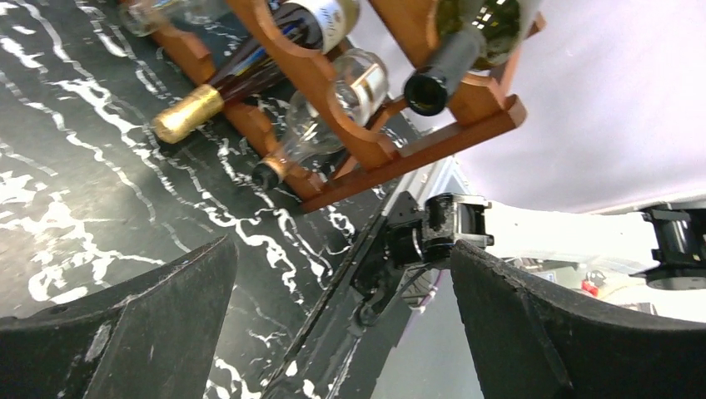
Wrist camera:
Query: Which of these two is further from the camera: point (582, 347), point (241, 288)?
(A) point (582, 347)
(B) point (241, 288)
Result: B
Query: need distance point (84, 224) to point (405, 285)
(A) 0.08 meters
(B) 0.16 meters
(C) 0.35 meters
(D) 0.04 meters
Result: C
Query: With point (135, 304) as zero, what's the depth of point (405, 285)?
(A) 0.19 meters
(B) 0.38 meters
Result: B
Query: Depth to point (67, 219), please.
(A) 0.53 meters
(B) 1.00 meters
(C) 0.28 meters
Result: C
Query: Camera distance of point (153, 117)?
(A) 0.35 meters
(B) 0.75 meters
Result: A
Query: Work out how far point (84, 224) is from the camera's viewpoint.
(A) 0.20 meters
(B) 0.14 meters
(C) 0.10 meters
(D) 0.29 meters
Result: D
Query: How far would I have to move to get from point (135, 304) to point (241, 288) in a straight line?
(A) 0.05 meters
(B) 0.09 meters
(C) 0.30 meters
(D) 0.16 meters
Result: C
